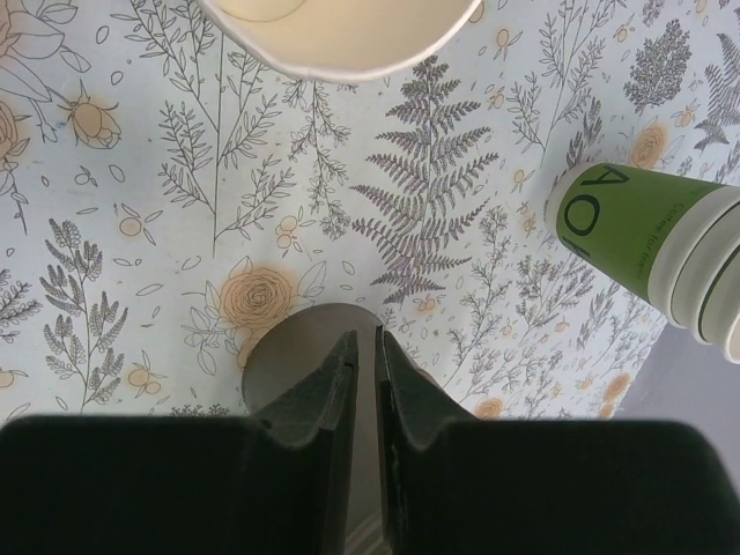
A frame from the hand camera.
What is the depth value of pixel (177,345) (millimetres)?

253 mm.

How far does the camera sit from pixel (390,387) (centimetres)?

9.8 cm.

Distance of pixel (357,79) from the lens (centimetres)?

11.6 cm.

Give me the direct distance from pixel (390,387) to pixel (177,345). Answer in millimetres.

192 mm.

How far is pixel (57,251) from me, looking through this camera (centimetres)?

20.4 cm.

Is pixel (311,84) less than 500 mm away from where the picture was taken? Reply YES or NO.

YES.

